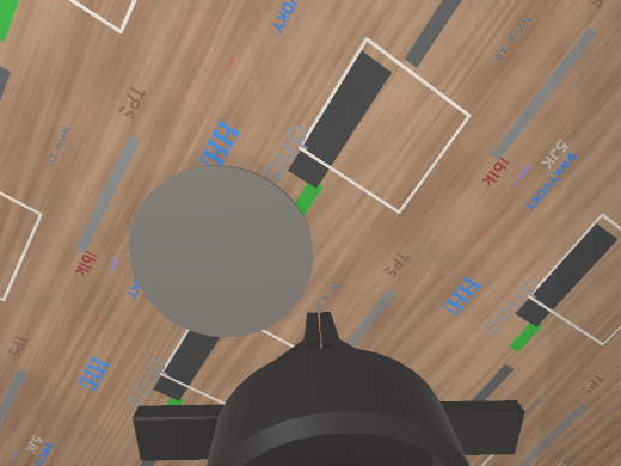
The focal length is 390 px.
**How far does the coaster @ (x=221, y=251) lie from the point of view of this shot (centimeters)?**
22.1 centimeters

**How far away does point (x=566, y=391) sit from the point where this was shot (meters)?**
0.266 meters

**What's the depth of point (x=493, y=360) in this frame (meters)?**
0.255 meters

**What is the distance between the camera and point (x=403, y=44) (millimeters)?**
197 millimeters

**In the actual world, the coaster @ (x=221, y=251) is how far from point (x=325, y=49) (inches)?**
4.6 inches

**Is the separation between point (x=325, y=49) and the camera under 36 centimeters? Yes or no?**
yes

